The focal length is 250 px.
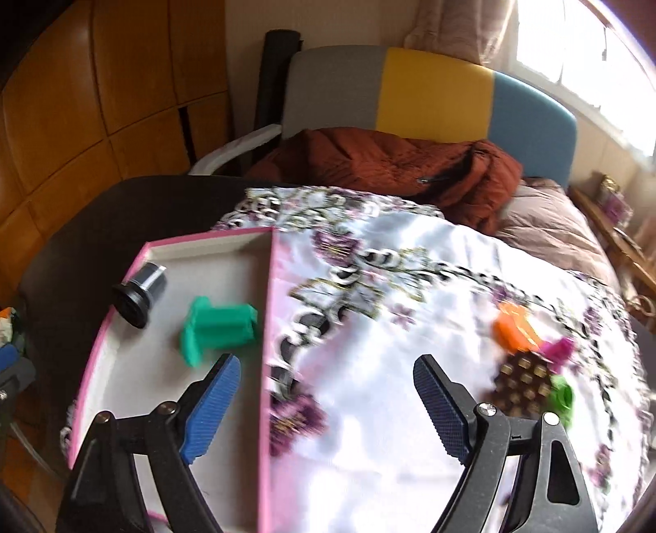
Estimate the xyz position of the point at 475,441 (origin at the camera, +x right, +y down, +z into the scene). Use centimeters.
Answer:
(4.5, 4.7, 5.6)

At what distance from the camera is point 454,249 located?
31.4 cm

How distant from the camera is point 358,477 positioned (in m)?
0.14

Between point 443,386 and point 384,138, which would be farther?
point 384,138

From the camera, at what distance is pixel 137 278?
20.8 centimetres

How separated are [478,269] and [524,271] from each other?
100 mm

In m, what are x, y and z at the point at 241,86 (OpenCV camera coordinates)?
(-0.461, -1.090, 0.989)

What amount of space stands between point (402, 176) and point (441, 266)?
324 millimetres

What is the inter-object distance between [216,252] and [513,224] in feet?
1.96

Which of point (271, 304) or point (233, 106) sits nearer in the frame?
point (271, 304)

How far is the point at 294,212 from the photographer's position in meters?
0.35

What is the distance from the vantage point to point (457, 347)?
0.712ft

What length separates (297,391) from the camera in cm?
19.1

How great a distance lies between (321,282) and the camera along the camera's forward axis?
267mm

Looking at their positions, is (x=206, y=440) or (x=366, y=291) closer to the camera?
(x=206, y=440)

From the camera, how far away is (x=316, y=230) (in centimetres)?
32.5

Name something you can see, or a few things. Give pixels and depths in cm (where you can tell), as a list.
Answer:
- pink-rimmed tray (270, 328)
- black cylinder (141, 293): 20.2 cm
- green flanged spool (217, 328): 18.5 cm

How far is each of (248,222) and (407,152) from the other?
510 millimetres
